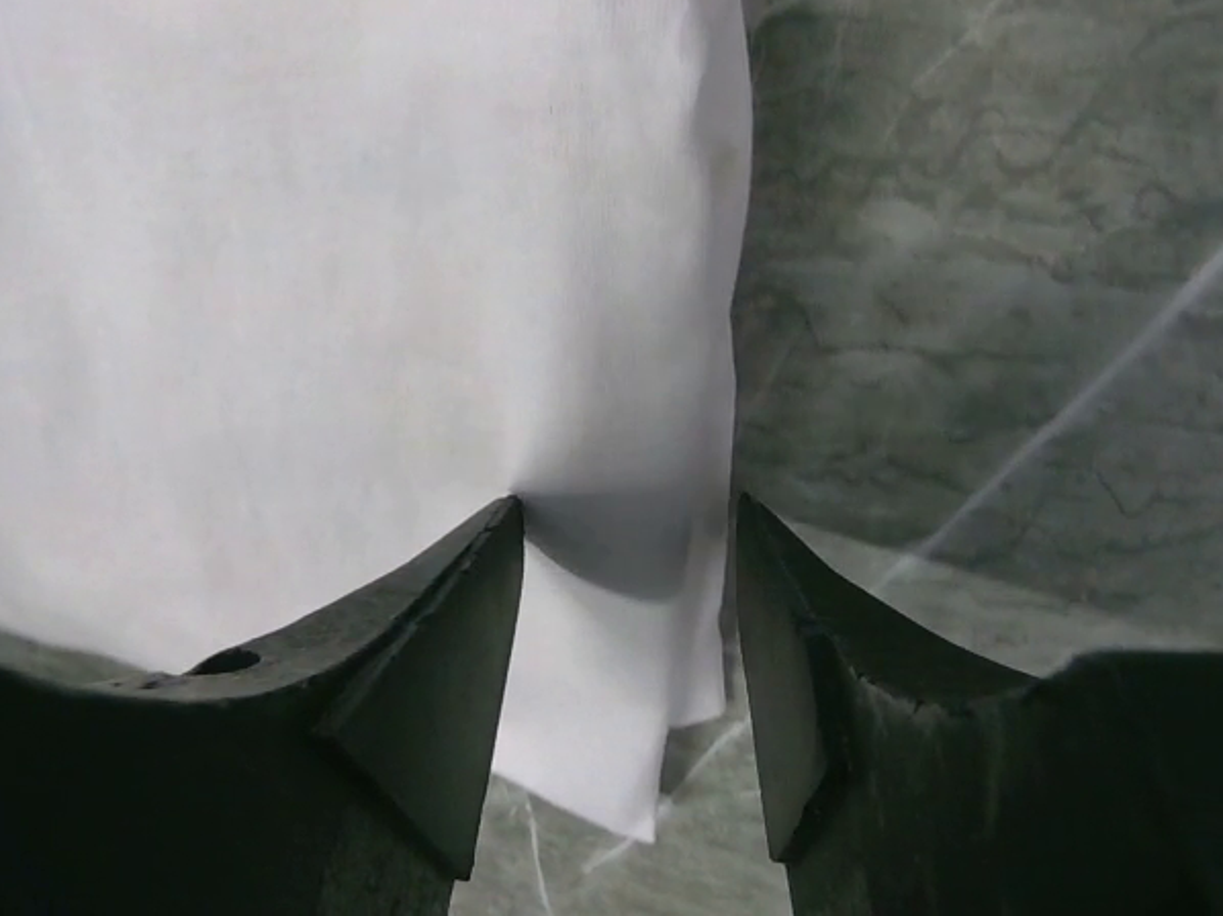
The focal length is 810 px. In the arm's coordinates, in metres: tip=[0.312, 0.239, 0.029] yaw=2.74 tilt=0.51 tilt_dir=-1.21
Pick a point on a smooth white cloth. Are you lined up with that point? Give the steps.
Smooth white cloth: pixel (363, 221)
Where the gripper would land: (625, 521)
Gap right in the picture ≈ -0.040 m
Gap up in the picture ≈ 0.055 m
Picture right, in the arm's axes = (cos(yaw), sin(yaw)) = (cos(2.74), sin(2.74)) = (-0.920, 0.391)
Picture up, in the arm's axes = (-sin(yaw), cos(yaw)) = (-0.391, -0.920)
Move = gap right × picture right + gap up × picture up = -0.040 × (-0.920, 0.391) + 0.055 × (-0.391, -0.920) = (0.015, -0.066) m
Target = tip + move = (0.312, 0.239) + (0.015, -0.066) = (0.327, 0.173) m
Distance to move = √(0.015² + (-0.066)²) = 0.068 m
Lined up (within 0.02 m)? 0.068 ≥ 0.02, so no
